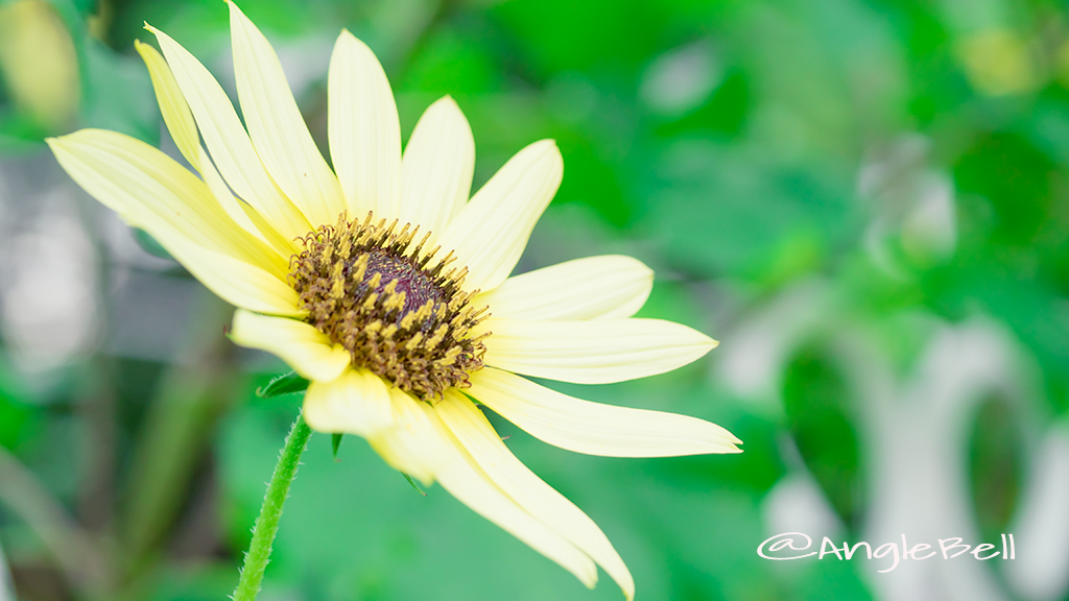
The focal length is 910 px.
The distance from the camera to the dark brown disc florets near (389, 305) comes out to 10 cm.
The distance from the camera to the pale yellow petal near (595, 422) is 9 cm.
